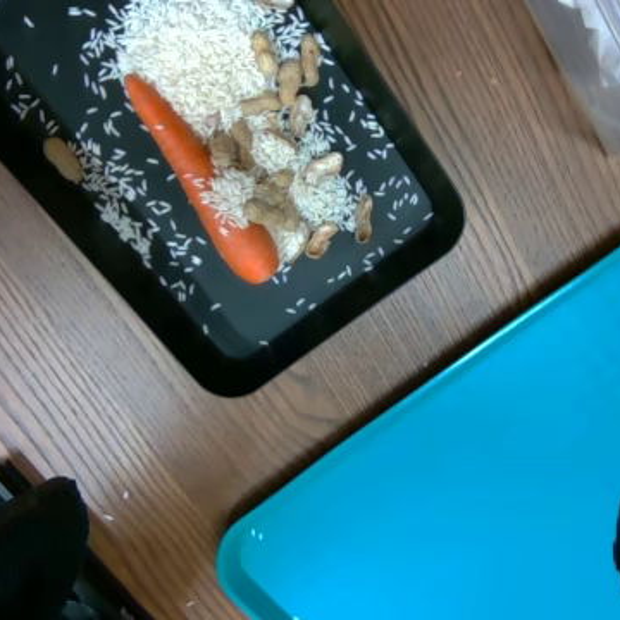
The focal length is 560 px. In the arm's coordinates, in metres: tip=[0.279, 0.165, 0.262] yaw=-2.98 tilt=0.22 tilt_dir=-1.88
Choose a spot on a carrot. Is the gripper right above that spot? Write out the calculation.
Carrot: pixel (245, 247)
Going straight down, the gripper lands at: (308, 256)
Error right in the image ≈ -0.037 m
Error up in the image ≈ 0.009 m
Image right, in the arm's axes = (cos(yaw), sin(yaw)) = (cos(-2.98), sin(-2.98)) = (-0.987, -0.161)
Image up, in the arm's axes = (-sin(yaw), cos(yaw)) = (0.161, -0.987)
Move = error right × image right + error up × image up = -0.037 × (-0.987, -0.161) + 0.009 × (0.161, -0.987) = (0.038, -0.003) m
Target = tip + move = (0.279, 0.165) + (0.038, -0.003) = (0.317, 0.162) m
Length of the move = √(0.038² + (-0.003)²) = 0.038 m
Lined up (within 0.02 m)? 0.038 ≥ 0.02, so no
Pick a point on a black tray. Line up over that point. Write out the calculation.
Black tray: pixel (238, 343)
Going straight down, the gripper lands at: (308, 256)
Error right in the image ≈ -0.046 m
Error up in the image ≈ -0.057 m
Image right, in the arm's axes = (cos(yaw), sin(yaw)) = (cos(-2.98), sin(-2.98)) = (-0.987, -0.161)
Image up, in the arm's axes = (-sin(yaw), cos(yaw)) = (0.161, -0.987)
Move = error right × image right + error up × image up = -0.046 × (-0.987, -0.161) + (-0.057) × (0.161, -0.987) = (0.036, 0.064) m
Target = tip + move = (0.279, 0.165) + (0.036, 0.064) = (0.315, 0.229) m
Length of the move = √(0.036² + 0.064²) = 0.073 m
Lined up before moving (within 0.02 m)? 0.073 ≥ 0.02, so no
